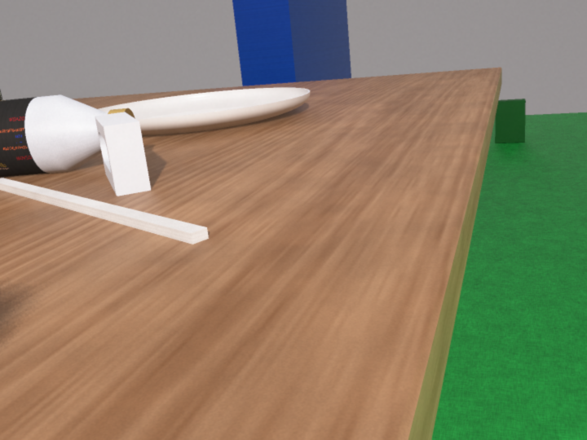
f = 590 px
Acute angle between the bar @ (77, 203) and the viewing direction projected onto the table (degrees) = 44
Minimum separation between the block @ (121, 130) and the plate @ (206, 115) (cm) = 14
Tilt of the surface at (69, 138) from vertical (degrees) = 3
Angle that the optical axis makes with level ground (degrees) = 17
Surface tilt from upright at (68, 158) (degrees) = 35
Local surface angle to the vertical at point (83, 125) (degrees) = 19
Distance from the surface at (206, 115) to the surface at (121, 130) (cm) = 22
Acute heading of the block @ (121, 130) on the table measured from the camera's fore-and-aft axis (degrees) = 20
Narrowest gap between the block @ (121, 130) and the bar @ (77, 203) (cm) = 2
